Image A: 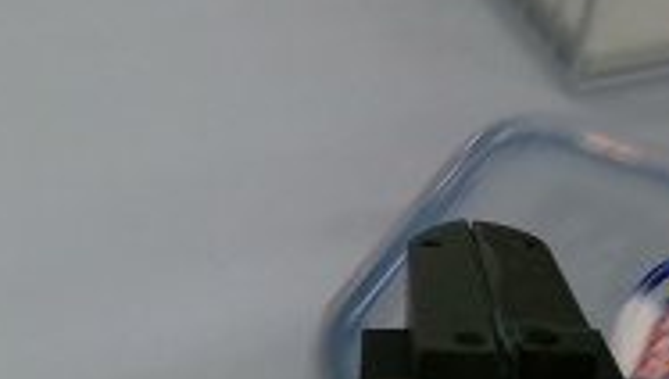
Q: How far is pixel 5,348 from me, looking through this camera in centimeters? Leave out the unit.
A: 19.0
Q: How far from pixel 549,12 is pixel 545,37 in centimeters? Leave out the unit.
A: 0.9
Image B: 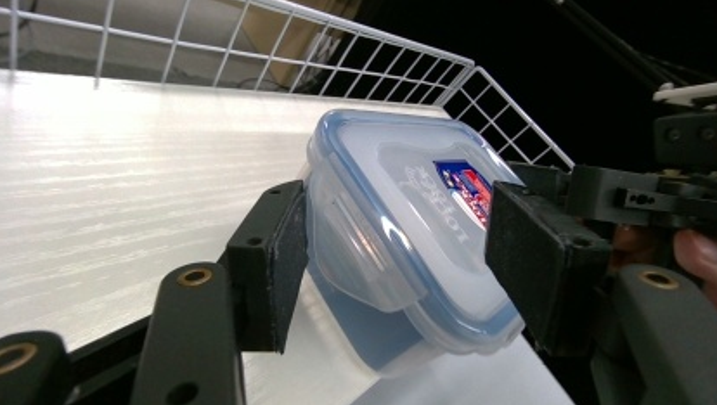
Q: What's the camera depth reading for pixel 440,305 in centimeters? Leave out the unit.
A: 10.8
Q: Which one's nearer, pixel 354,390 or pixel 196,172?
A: pixel 354,390
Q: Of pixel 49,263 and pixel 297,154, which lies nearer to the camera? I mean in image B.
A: pixel 49,263
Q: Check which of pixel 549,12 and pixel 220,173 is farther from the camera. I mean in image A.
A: pixel 549,12
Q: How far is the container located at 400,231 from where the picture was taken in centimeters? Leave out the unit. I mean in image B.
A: 11.5
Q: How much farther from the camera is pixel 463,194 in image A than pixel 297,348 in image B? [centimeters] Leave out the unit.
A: 9.9
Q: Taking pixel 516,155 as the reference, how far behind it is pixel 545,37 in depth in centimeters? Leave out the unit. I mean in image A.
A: 4.0
